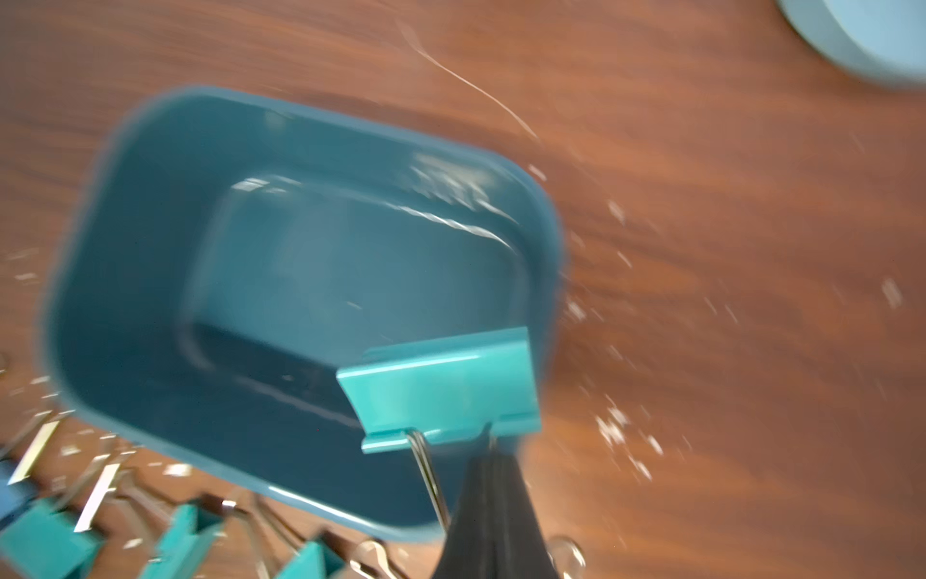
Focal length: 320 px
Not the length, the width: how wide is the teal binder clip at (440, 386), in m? 0.032 m
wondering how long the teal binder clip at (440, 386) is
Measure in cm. 5.4 cm
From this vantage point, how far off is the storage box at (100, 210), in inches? 7.1 in
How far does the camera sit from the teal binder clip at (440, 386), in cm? 9.4 cm
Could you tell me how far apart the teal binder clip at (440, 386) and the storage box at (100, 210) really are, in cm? 22.4 cm
